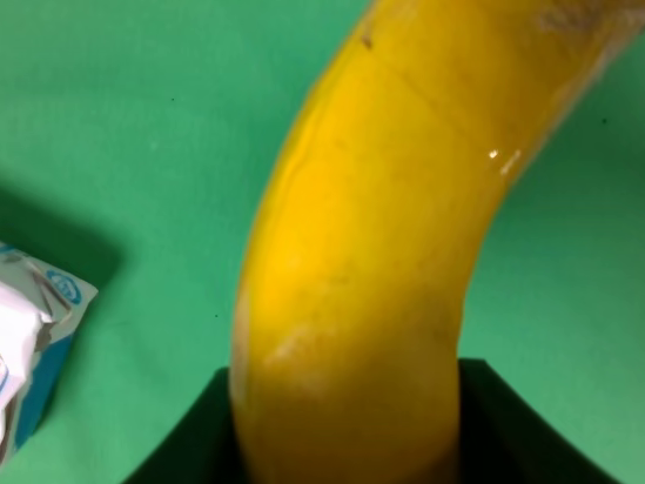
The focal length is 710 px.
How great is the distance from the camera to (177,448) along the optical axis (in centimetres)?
8.6

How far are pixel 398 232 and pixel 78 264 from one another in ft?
0.670

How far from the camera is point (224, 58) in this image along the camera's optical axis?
0.262 metres

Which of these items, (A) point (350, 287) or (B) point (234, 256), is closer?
(A) point (350, 287)

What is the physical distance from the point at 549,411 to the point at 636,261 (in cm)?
6.6

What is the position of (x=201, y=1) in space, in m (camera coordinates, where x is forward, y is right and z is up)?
(0.261, -0.044, 0.087)

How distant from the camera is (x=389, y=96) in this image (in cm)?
8.5

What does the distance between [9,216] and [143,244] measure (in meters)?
0.049

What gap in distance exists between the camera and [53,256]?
262mm

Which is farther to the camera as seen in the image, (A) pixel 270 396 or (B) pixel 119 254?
(B) pixel 119 254

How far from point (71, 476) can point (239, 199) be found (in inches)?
4.74

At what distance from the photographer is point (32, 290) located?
22.9cm

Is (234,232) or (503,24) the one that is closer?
(503,24)

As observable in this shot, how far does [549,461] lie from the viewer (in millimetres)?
82

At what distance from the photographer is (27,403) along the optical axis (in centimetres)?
24.1

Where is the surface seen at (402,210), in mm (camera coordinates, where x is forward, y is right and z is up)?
(84, 9, 4)

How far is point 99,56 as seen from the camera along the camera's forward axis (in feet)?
0.851

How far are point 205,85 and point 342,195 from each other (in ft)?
0.625

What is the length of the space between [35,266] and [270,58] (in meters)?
0.111

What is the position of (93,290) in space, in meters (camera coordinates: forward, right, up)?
(0.261, -0.084, -0.018)

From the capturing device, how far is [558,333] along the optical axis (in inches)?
10.89
